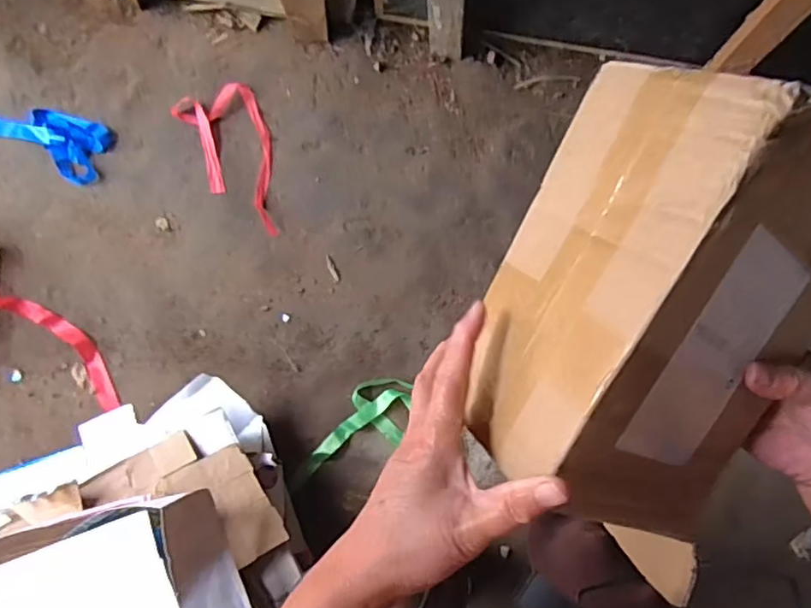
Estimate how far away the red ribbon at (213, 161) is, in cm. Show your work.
Edge pixels: (212, 101), (278, 233)
Actual span ≈ 29.2 cm
Apparent span = √((278 − 212)² + (233 − 101)²) = 148 px
Focal length ≈ 600 px
Distance = focal length × actual span / apparent span = 600 × 29.2 / 148 = 118.4 cm
